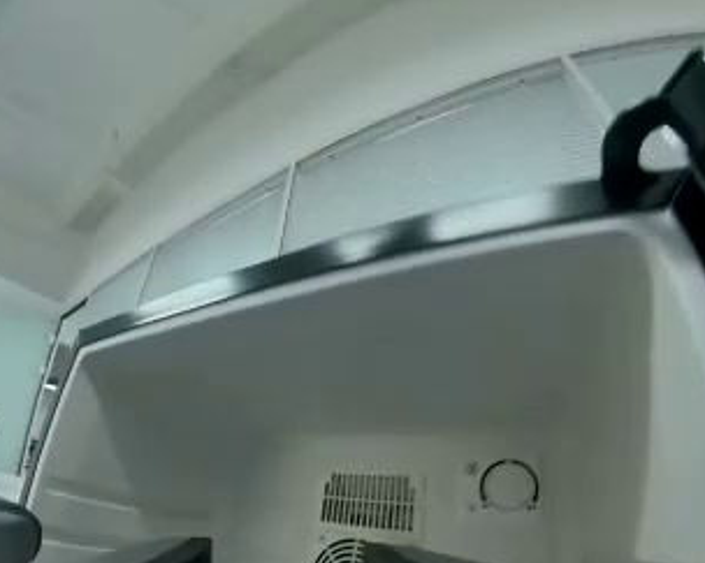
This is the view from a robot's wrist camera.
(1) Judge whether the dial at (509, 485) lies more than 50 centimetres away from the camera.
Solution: No
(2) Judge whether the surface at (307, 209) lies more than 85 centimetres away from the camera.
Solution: Yes
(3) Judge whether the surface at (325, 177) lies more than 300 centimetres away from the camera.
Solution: No
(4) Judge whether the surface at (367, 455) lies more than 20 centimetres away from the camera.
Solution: Yes
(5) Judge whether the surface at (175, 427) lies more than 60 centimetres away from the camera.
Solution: No
